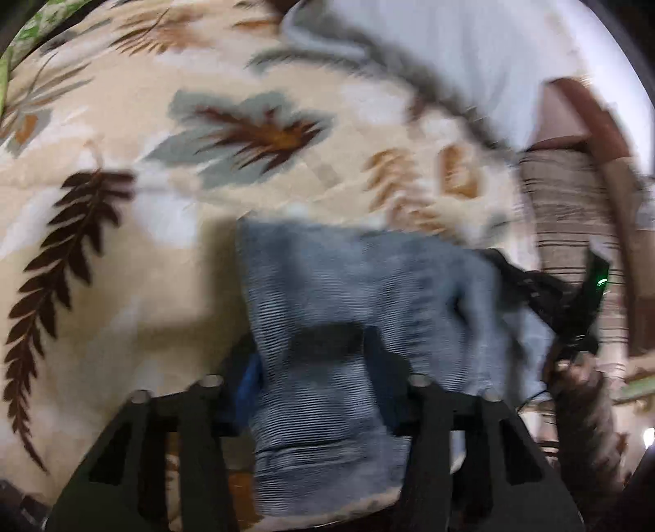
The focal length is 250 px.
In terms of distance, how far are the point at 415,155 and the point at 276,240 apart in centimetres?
25.1

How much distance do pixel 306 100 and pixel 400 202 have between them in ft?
0.477

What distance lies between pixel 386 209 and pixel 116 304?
0.229m

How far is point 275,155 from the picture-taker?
185mm

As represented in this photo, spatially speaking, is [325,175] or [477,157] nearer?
[325,175]

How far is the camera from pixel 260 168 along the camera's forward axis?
17.6 centimetres

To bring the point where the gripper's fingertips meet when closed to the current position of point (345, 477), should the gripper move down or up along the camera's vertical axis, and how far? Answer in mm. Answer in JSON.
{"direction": "down", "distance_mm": 71}

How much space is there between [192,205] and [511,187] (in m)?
0.655

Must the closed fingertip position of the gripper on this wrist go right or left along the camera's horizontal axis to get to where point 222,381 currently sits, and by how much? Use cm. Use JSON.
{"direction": "left", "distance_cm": 3.2}

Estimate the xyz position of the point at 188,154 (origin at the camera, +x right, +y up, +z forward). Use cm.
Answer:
(-9.1, 8.2, 15.1)

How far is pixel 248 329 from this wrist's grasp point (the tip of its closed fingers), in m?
0.041

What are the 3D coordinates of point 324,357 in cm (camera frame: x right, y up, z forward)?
(0.5, -4.4, 11.8)

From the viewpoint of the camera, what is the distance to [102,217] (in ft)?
0.375

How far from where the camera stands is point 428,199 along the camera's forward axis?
27.0 centimetres

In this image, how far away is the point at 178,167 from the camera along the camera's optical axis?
0.145 m

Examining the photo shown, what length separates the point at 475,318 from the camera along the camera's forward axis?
171 mm

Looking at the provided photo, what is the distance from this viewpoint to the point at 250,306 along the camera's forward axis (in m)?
0.115

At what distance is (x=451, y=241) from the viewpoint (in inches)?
10.75

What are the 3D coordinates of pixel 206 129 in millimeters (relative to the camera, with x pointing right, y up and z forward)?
(-85, 108, 162)

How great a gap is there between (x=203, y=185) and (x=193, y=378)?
0.397 feet

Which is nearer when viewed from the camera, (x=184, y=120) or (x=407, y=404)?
(x=407, y=404)

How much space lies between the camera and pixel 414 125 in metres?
0.305

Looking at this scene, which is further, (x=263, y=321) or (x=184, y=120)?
(x=184, y=120)

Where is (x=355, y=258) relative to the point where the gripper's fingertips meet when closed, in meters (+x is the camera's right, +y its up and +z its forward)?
(0.023, 0.041, 0.011)

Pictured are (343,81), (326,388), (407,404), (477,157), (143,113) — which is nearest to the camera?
(407,404)

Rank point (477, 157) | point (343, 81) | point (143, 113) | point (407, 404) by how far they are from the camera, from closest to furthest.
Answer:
1. point (407, 404)
2. point (143, 113)
3. point (343, 81)
4. point (477, 157)

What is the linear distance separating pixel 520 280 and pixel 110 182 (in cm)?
41.0
